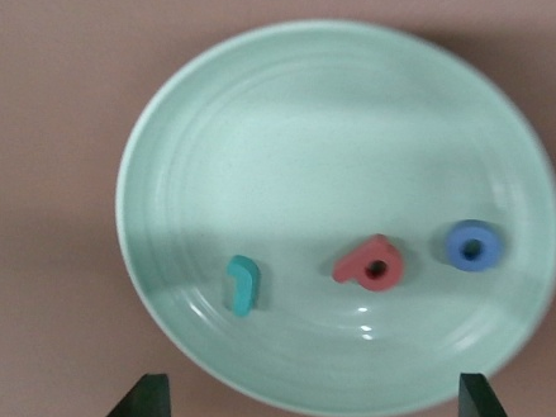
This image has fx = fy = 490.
how far is the green plate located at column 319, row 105 in front of gripper along the direction its pointing
[centimetres]
5.6 cm
